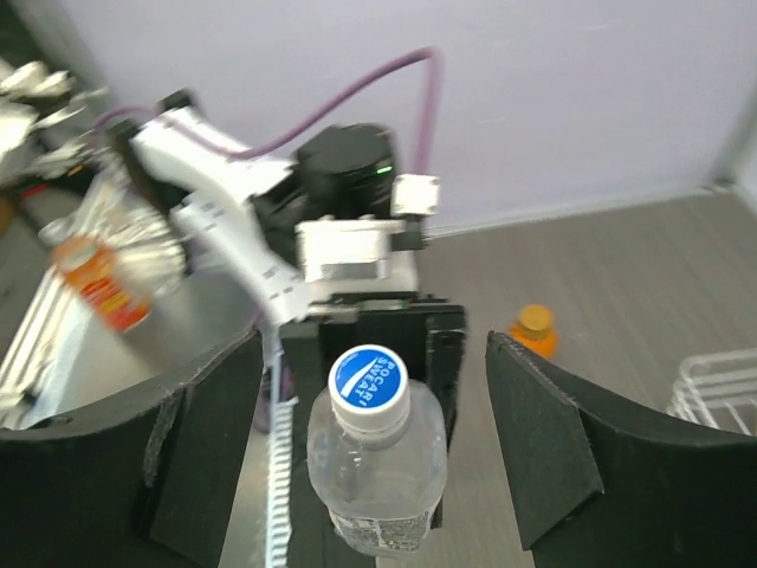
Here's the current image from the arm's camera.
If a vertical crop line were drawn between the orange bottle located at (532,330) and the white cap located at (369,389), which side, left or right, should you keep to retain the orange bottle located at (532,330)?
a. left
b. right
b
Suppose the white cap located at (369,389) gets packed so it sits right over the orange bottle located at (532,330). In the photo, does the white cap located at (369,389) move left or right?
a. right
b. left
a
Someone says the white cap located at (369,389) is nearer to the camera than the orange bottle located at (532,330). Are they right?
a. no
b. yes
b
